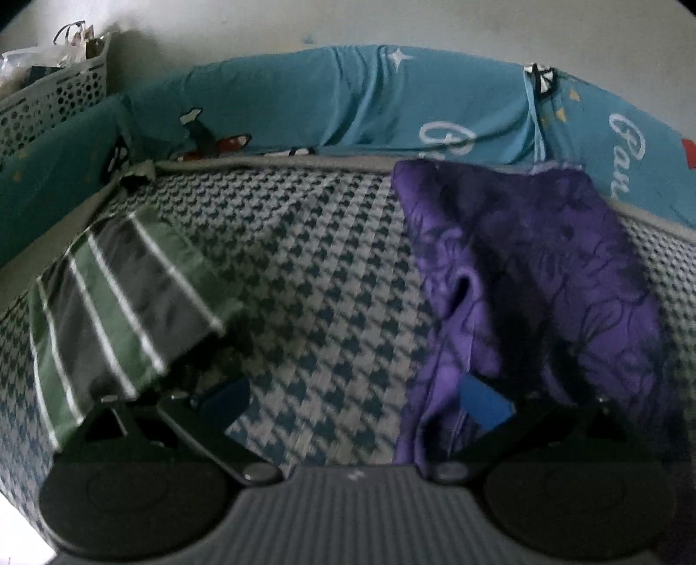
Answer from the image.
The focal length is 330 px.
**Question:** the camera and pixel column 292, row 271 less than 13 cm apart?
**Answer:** No

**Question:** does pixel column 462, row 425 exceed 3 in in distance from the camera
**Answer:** Yes

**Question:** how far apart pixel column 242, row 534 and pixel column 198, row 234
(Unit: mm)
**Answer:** Approximately 328 mm

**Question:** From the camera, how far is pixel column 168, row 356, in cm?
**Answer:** Approximately 18.0 cm

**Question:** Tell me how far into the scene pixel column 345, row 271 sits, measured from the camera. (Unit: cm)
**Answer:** Approximately 27.2 cm

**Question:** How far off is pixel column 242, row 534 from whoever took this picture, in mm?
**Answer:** Approximately 43 mm

